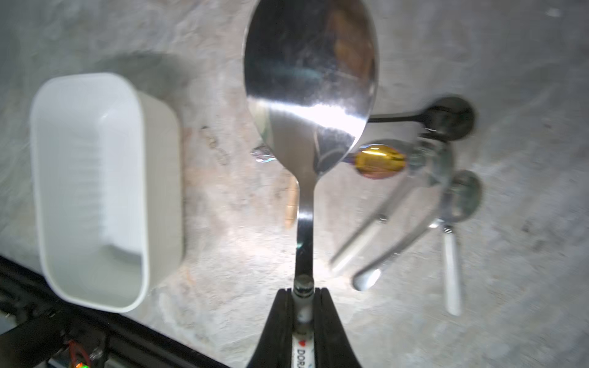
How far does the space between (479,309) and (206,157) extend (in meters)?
0.34

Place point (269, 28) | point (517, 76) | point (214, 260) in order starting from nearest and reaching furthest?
point (269, 28) < point (517, 76) < point (214, 260)

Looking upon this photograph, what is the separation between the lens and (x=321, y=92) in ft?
0.30

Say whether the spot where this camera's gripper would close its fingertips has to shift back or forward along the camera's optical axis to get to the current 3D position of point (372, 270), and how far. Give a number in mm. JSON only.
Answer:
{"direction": "forward", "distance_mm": 138}

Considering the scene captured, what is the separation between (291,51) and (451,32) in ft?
0.68

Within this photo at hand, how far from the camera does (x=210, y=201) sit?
0.27 metres

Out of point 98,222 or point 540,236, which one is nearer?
point 540,236

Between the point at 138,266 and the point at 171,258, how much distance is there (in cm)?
8.2

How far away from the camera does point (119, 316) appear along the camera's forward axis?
0.32 m

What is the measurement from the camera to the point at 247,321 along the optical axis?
27.6 cm

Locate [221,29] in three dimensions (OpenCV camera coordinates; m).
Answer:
(-0.091, -0.167, 0.243)

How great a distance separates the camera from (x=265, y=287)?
0.26 m

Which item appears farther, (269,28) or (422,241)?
(422,241)

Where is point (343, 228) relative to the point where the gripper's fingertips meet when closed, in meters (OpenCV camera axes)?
(0.050, -0.001, 0.141)

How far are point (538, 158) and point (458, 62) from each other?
0.11m

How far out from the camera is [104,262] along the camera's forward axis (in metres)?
0.28

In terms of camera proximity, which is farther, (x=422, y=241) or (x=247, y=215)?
(x=247, y=215)

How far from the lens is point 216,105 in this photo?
0.25 metres

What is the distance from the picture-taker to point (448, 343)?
22.3cm

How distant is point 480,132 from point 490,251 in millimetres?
111

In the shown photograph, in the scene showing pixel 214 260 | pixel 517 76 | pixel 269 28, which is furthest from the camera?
pixel 214 260

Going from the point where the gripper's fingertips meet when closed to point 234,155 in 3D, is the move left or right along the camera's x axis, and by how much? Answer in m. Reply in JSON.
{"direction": "left", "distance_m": 0.080}

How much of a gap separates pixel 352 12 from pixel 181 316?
0.37m

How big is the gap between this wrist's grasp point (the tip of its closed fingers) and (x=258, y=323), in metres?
0.22

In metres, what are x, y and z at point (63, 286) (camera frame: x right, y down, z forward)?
(-0.276, 0.115, 0.242)

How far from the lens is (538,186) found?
195 mm

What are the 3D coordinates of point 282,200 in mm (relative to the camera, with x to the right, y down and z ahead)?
(-19, 21, 248)
